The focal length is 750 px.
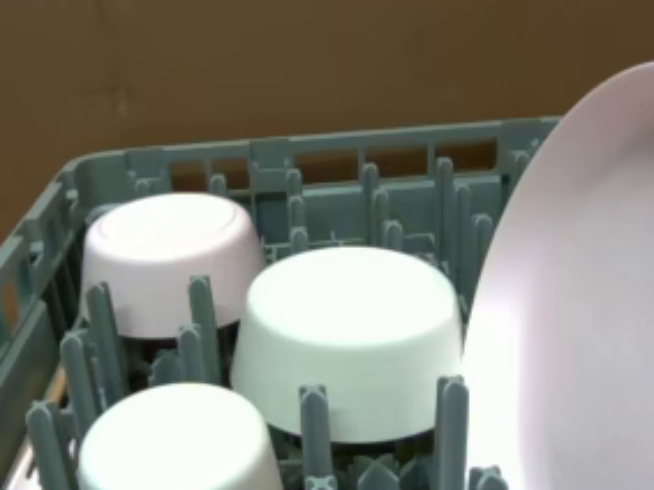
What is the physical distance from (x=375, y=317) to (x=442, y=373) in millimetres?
38

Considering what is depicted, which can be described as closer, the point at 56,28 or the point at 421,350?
the point at 421,350

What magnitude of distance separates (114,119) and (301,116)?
14.9 centimetres

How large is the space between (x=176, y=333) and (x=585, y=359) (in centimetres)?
21.6

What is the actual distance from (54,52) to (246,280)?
275 mm

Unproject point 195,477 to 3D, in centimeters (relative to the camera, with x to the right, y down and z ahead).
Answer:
(-3.7, 6.4, 20.3)

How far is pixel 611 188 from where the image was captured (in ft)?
0.955

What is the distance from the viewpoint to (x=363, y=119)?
1.967ft

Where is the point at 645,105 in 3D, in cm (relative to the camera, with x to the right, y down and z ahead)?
(10.6, -4.6, 25.9)

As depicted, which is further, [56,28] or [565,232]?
[56,28]

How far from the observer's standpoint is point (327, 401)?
0.294 m

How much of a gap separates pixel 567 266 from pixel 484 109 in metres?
0.309

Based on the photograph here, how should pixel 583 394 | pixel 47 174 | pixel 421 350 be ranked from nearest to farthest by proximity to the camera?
pixel 583 394
pixel 421 350
pixel 47 174

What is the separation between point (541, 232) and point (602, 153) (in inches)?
1.83

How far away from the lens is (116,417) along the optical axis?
0.228 m

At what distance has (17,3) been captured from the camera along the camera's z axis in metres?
0.554

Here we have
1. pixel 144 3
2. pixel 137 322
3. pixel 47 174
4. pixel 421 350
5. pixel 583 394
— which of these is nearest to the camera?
pixel 583 394

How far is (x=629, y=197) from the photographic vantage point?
0.283 metres

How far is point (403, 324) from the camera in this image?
0.321 meters

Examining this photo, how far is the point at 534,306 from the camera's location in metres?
0.330

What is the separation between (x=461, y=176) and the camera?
1.912 feet

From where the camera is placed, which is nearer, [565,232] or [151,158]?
[565,232]

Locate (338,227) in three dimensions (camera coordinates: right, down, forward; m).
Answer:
(0.008, -0.013, 0.585)
